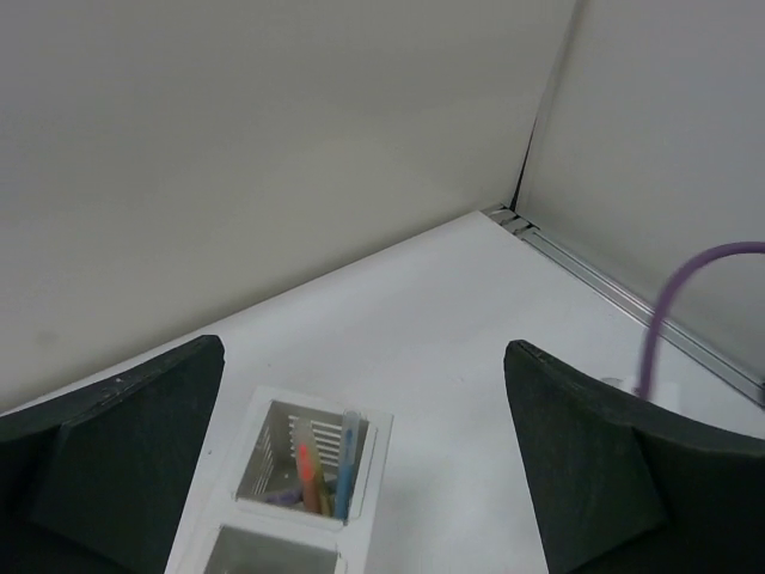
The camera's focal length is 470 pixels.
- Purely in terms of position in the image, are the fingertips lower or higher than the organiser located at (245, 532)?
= higher
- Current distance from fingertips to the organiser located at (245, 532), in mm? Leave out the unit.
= 200
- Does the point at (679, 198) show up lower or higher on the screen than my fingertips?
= higher
